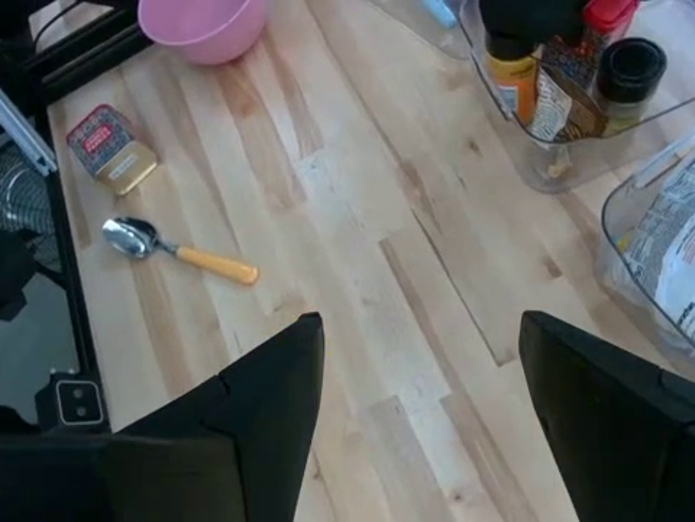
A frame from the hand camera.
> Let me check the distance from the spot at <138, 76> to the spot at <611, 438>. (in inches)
~27.3 inches
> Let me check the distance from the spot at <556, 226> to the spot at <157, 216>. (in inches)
~16.7 inches
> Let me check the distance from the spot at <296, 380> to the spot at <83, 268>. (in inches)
~22.0 inches
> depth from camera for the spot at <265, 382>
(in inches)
~2.9 inches
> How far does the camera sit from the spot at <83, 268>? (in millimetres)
~557 millimetres
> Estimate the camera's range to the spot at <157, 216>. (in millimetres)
~549 millimetres
